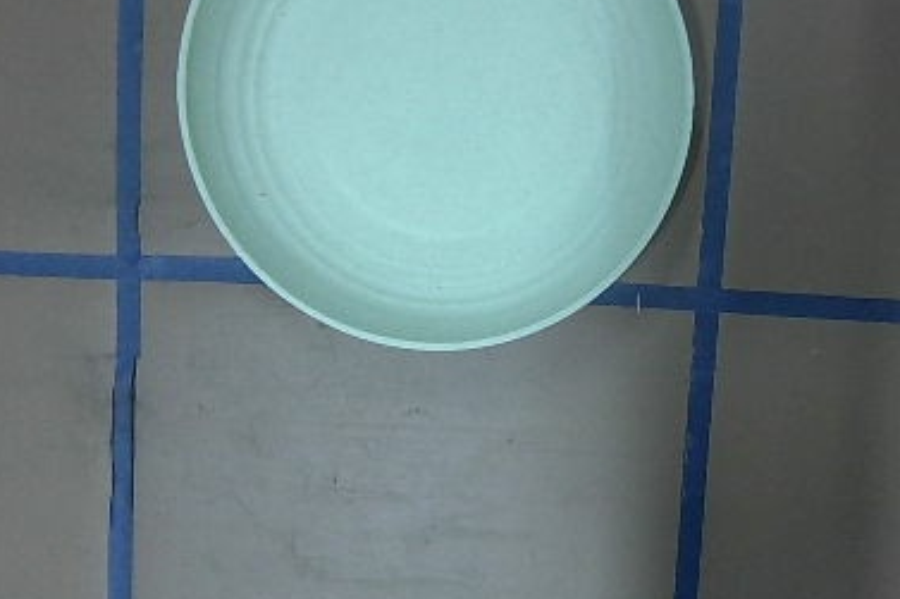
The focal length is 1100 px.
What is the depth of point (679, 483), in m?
0.471
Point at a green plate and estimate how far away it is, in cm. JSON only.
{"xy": [435, 65], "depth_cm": 44.9}
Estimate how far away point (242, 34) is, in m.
0.442
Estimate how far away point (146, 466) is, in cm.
47.1
